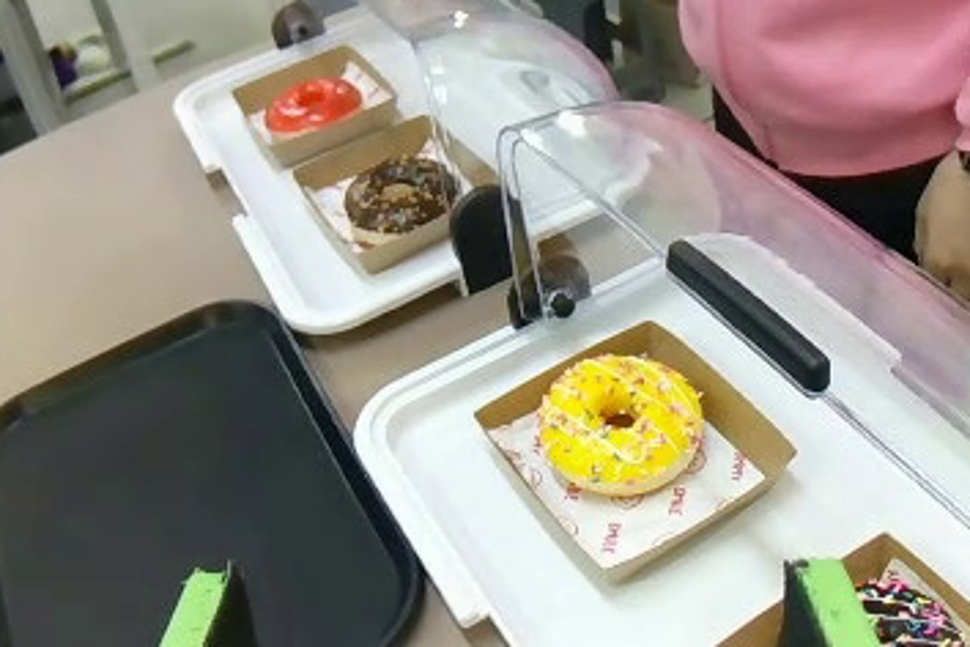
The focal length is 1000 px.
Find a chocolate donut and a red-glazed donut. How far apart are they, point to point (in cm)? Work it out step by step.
Chocolate donut: at (398, 196), depth ≈ 73.8 cm
Red-glazed donut: at (313, 102), depth ≈ 84.2 cm
Gap across the image ≈ 13.1 cm
Depth gap = 84.2 − 73.8 = 10.4 cm
Distance = √(gap across the image² + depth gap²) = √(13.1² + 10.4²) = 16.7 cm
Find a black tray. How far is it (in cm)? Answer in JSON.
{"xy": [190, 450], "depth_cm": 62.6}
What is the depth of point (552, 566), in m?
0.52
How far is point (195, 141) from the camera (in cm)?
88.1
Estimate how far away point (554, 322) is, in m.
0.64
